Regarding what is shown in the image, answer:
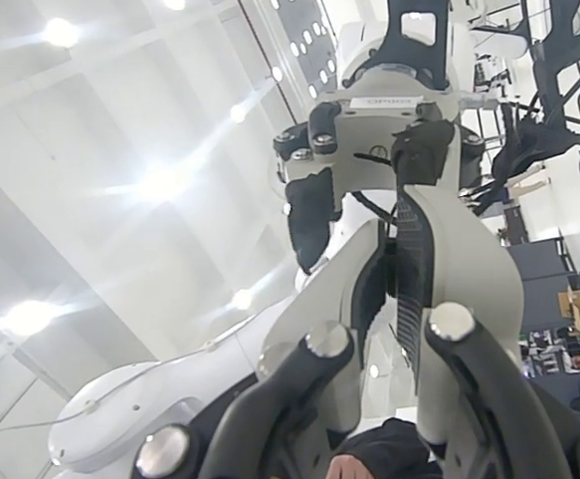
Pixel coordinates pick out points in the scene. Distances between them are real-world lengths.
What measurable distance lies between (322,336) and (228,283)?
6.014m

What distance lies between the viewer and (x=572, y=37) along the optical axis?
6.870 feet

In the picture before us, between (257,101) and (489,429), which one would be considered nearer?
(489,429)

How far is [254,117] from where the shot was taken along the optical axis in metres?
6.621

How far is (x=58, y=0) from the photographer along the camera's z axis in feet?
16.648

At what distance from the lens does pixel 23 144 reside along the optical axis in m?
4.692

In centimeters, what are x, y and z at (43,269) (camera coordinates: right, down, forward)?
(-226.4, 26.0, 492.9)

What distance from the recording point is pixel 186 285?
5662mm

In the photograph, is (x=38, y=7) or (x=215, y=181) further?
(x=215, y=181)

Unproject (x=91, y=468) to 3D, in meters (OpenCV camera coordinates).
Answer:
(-0.184, 0.223, 0.505)

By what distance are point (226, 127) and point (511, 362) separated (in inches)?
252.67

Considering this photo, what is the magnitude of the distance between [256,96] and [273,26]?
117.7 cm

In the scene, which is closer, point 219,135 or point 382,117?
point 382,117

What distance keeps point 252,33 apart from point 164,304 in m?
4.172

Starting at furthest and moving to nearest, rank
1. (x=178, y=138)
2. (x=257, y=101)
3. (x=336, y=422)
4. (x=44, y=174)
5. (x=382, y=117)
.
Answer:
(x=257, y=101) → (x=178, y=138) → (x=44, y=174) → (x=382, y=117) → (x=336, y=422)

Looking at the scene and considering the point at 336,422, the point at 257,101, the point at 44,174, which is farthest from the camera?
the point at 257,101

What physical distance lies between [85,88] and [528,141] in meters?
4.577

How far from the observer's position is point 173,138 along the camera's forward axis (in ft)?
18.816

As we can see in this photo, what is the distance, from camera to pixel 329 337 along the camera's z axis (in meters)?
0.086

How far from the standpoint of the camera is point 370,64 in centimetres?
23.3

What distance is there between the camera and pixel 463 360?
7.5 cm

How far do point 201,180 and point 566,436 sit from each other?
19.750 ft

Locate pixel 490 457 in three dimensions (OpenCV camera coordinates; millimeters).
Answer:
(33, 35, 68)
